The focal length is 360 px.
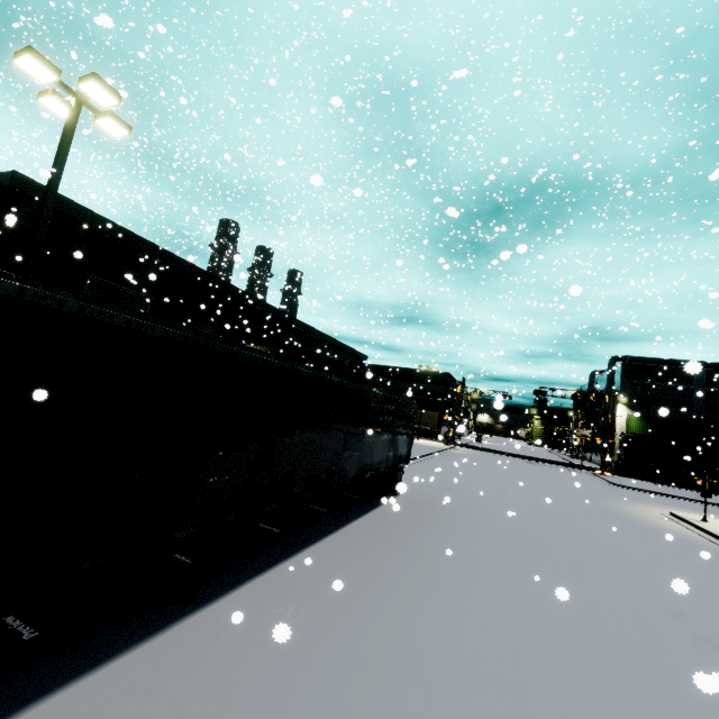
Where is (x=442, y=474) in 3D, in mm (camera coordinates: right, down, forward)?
(5207, 7262, 22672)

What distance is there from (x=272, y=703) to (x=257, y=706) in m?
0.16

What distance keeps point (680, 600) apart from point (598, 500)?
1578 centimetres

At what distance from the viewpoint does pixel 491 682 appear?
4.86m

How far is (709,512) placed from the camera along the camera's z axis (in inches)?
986

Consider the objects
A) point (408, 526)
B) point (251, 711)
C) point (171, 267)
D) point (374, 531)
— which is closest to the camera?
point (251, 711)

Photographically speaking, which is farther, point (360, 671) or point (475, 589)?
point (475, 589)

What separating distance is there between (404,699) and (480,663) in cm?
154

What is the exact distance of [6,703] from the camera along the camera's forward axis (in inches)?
137

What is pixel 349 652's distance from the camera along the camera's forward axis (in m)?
4.99

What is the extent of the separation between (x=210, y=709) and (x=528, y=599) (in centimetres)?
644

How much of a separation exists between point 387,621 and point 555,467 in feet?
142

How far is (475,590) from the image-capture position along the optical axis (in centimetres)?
750

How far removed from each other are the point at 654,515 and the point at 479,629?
21.0 meters

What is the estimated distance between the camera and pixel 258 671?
4.39 meters

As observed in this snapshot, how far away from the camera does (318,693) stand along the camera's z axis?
4.20 m

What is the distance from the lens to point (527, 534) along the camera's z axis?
12336mm

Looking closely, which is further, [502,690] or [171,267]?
[171,267]

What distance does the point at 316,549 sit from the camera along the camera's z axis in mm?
8219

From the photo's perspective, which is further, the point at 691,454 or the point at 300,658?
the point at 691,454

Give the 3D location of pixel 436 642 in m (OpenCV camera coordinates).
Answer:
(1.19, 4.36, 5.54)

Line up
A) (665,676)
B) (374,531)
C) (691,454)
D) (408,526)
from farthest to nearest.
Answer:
(691,454), (408,526), (374,531), (665,676)

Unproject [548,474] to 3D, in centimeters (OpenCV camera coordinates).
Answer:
(1746, 1062, 3316)
